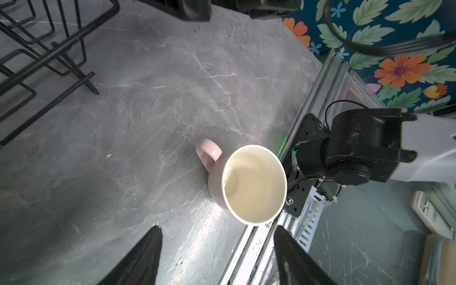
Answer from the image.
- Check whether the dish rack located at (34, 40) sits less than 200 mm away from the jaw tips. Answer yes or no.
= No
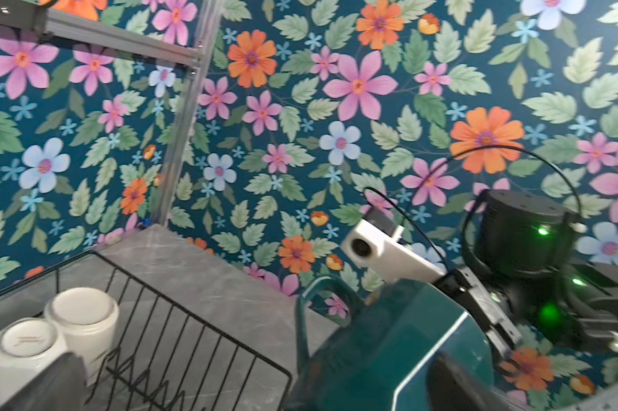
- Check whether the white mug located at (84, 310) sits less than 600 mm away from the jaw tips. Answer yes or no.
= Yes
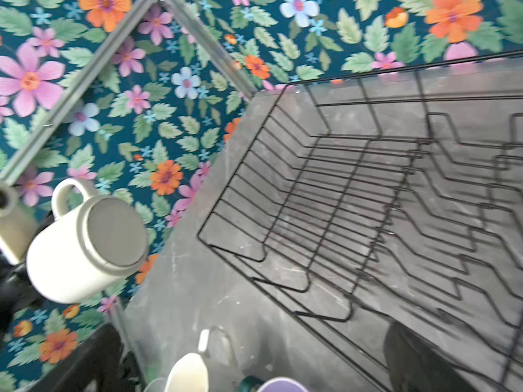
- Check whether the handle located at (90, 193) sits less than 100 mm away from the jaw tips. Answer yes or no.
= No
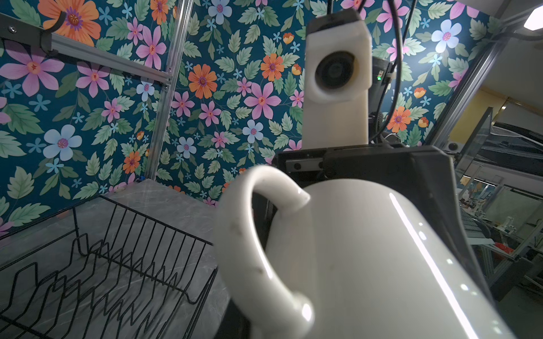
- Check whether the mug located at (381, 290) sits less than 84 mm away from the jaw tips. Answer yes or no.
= Yes
